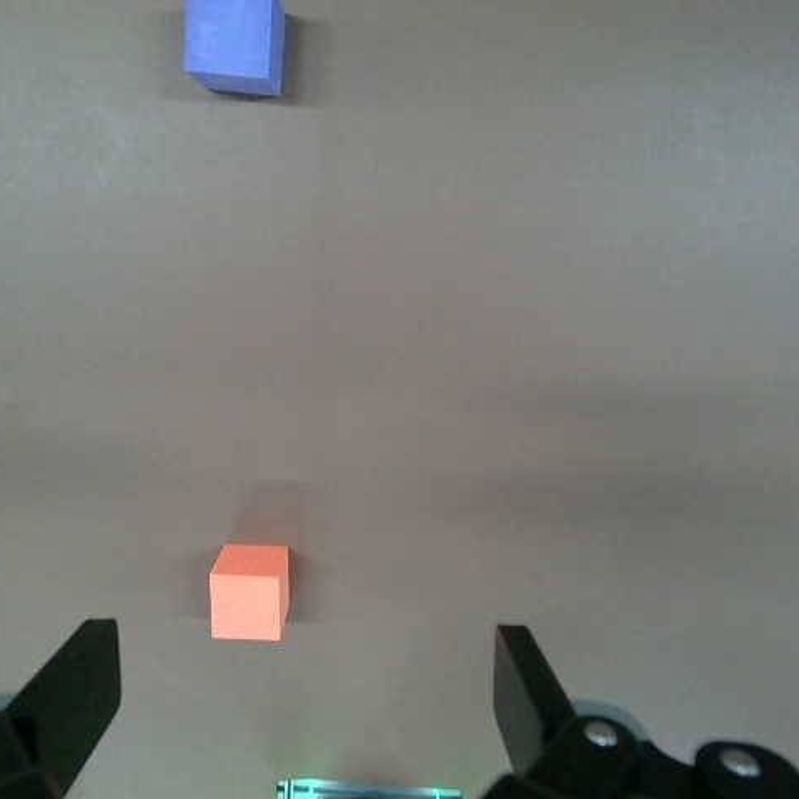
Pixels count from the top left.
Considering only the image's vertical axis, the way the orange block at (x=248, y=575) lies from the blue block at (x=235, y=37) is down.
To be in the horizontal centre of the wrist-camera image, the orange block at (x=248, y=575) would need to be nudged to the right.
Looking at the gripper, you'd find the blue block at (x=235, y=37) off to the left in this shot.
